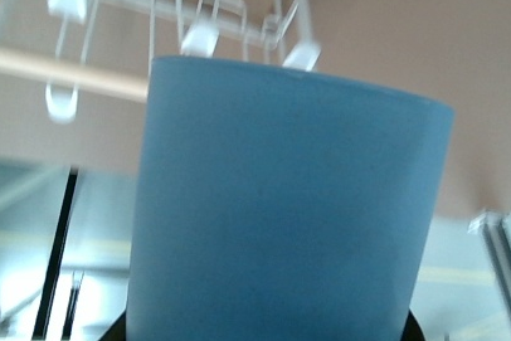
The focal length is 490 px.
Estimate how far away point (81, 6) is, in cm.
28.3
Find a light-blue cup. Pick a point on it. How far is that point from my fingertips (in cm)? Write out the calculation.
Where the fingertips would meet: pixel (270, 314), depth ≈ 16.4 cm
Light-blue cup: pixel (283, 238), depth ≈ 9.3 cm
Forward = object depth - fingertip depth = 9.3 - 16.4 = -7.1 cm
Right of the fingertips ≈ 0.7 cm
Down from the fingertips ≈ -4.2 cm
Total distance = sqrt(forward^2 + right^2 + down^2) = sqrt((-7.1)^2 + 0.7^2 + (-4.2)^2) = 8.3 cm
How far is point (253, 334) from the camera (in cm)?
9.6
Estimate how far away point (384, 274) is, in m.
0.101
